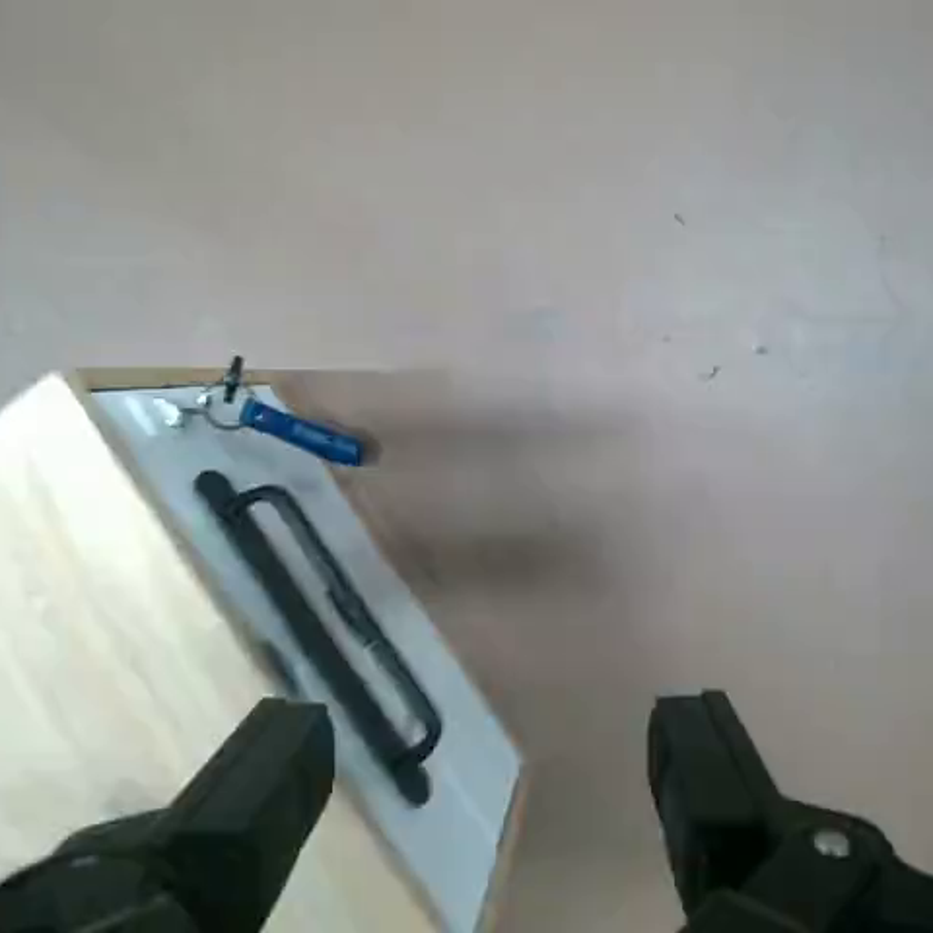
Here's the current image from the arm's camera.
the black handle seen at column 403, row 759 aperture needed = 3.9cm
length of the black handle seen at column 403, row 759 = 16.6cm
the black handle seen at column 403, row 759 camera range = 38.6cm
